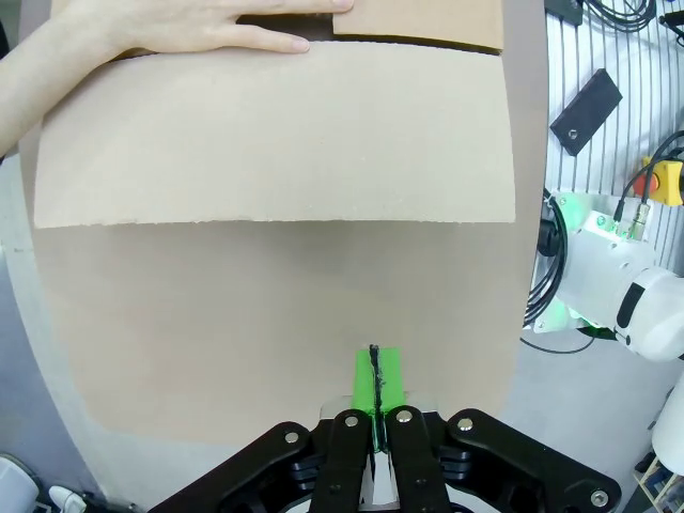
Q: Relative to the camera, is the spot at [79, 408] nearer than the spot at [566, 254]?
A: no
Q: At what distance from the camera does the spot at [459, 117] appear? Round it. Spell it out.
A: twenty-three centimetres
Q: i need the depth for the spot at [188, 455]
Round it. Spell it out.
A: one hundred sixty-five centimetres
